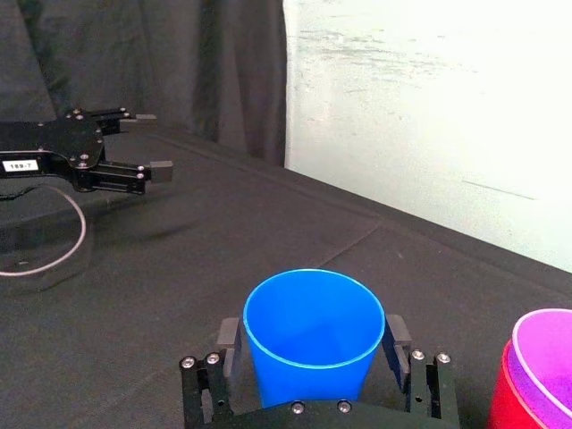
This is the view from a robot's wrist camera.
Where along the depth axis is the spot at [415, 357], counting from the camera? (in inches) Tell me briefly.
The distance from the camera to the spot at [415, 357] is 5.9 inches.

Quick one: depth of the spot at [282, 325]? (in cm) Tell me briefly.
The z-distance from the camera to the spot at [282, 325] is 18.3 centimeters.

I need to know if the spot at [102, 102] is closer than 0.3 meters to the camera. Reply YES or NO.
NO

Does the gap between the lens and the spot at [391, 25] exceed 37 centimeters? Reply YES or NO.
YES

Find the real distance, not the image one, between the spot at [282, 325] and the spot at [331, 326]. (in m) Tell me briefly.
Taking depth into account, the spot at [282, 325] and the spot at [331, 326] are 0.025 meters apart.

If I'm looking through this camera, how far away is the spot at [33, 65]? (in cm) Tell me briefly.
The spot at [33, 65] appears at a camera distance of 59.0 centimeters.

